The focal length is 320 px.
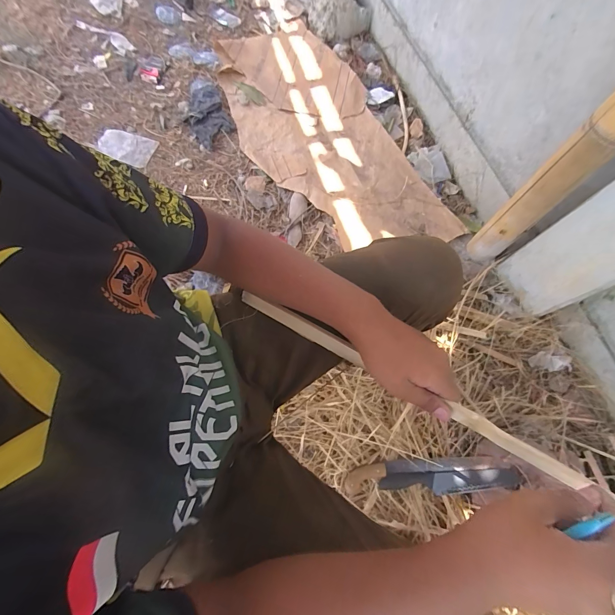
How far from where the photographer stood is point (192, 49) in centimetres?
117.7

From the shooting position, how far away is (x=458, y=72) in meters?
0.985

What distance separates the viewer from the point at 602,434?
79.5 centimetres

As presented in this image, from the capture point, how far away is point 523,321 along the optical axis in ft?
2.889

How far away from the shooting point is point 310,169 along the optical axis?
105.0 centimetres

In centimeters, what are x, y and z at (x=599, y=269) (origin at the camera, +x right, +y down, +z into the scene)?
(62.8, -8.2, 68.9)

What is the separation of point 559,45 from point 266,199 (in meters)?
0.780

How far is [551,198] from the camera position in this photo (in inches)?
27.96

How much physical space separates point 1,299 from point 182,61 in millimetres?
1339

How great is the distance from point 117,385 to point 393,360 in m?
0.249

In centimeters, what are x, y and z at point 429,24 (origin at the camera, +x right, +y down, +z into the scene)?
(39.5, -91.9, 104.0)

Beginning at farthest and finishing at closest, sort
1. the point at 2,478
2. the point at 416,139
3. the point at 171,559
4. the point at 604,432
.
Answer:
the point at 416,139, the point at 604,432, the point at 171,559, the point at 2,478

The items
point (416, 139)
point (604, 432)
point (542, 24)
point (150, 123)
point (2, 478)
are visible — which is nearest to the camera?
point (2, 478)

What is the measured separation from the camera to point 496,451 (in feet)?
2.348

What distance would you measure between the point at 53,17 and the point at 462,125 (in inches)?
56.35

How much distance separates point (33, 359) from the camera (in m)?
0.172

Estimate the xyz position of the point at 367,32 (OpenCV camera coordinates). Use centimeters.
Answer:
(24.2, -111.1, 129.2)

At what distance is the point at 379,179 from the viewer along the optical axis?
108.1cm

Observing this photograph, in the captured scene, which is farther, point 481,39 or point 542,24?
point 481,39

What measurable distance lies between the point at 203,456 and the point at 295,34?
1.567 meters

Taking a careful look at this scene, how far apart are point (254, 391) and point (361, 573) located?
0.231 metres

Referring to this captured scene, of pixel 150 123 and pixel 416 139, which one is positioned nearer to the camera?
pixel 150 123
